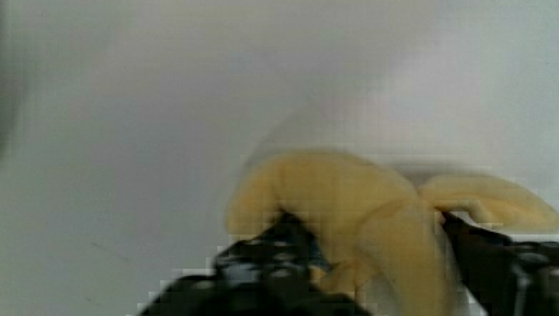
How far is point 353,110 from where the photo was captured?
0.542 feet

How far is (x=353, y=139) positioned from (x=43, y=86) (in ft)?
0.39

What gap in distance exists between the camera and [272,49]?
165 mm

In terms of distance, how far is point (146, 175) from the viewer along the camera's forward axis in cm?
17.0

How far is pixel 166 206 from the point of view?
17.0cm

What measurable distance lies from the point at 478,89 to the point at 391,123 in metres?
0.03

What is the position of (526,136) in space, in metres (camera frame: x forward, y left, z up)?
(0.162, -0.091, 0.008)

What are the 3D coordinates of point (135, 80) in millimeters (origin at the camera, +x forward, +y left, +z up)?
(168, 55, 29)

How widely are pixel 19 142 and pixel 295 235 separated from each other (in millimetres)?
114

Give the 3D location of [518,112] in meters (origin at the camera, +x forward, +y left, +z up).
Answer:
(0.162, -0.088, 0.017)

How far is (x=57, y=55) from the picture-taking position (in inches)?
6.67

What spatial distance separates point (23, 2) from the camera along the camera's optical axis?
0.17 m

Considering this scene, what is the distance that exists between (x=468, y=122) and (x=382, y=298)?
71 millimetres

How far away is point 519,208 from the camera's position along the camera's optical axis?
15.8 cm

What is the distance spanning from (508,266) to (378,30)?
0.299 feet

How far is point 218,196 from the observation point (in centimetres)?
16.9

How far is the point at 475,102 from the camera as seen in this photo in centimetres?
16.3

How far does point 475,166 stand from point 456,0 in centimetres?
6.2
